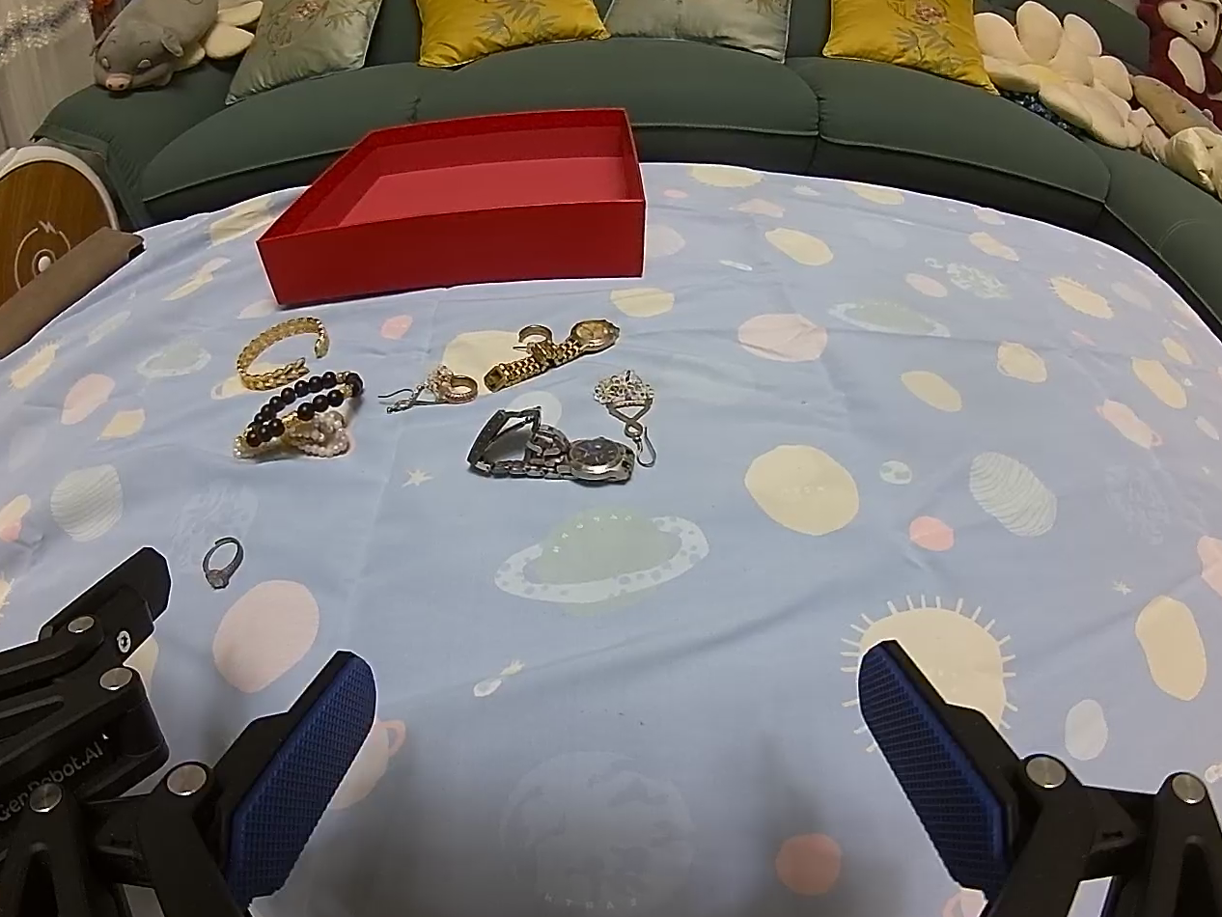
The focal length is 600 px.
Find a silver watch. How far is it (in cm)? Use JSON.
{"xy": [592, 461], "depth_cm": 23.3}
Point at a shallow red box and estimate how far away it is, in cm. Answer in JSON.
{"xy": [495, 186], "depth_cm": 44.8}
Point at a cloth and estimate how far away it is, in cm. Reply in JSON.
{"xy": [619, 848], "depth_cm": 14.2}
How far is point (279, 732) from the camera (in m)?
0.077
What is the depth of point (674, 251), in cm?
36.0
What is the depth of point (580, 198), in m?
0.423
